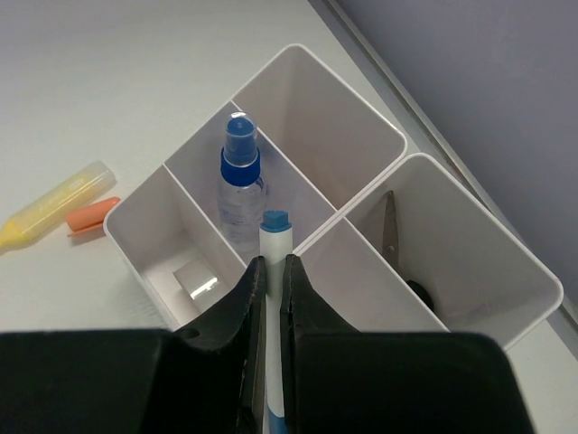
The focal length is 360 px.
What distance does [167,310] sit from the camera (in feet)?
0.821

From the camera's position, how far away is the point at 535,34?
0.291 m

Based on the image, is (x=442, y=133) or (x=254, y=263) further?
(x=442, y=133)

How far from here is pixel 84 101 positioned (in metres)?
0.332

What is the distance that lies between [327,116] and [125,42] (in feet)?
0.914

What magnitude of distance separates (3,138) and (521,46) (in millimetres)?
453

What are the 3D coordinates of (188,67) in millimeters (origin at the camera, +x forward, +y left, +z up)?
(368, 106, 158)

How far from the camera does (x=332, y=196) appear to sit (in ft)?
0.881

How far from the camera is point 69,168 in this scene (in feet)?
0.985

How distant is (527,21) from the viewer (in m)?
0.292

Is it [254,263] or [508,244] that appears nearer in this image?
[254,263]

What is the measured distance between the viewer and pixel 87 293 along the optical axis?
0.846 feet

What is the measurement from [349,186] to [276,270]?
0.418 ft

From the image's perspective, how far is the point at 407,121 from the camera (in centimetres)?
39.8

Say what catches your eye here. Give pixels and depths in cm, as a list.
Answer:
- small pale block (196, 278): 23.0 cm
- containers (361, 149): 21.2 cm
- scissors (390, 227): 21.9 cm
- blue-and-white pen (273, 227): 14.0 cm
- blue-capped bottle (241, 166): 19.3 cm

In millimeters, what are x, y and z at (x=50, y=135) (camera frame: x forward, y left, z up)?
(311, 212, 74)

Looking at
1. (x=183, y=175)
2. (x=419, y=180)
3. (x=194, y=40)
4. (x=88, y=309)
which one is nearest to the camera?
(x=419, y=180)

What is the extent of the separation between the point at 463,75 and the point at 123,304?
37.9cm
